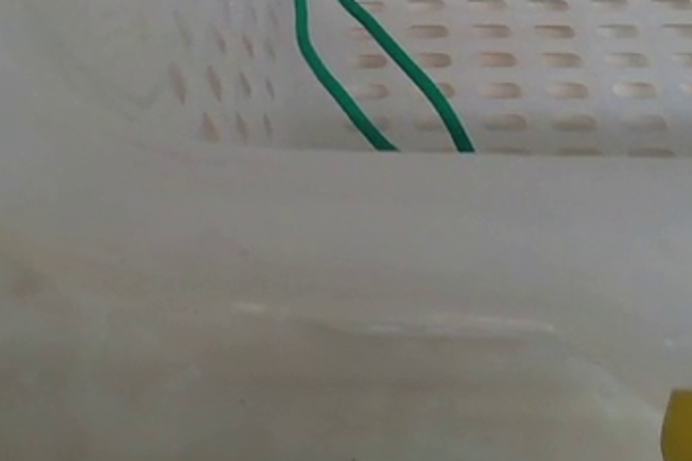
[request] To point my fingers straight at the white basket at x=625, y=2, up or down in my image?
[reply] up
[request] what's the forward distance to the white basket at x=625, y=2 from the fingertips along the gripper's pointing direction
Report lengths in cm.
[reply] 12.6 cm
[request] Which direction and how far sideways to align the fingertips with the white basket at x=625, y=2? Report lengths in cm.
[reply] right 9.0 cm
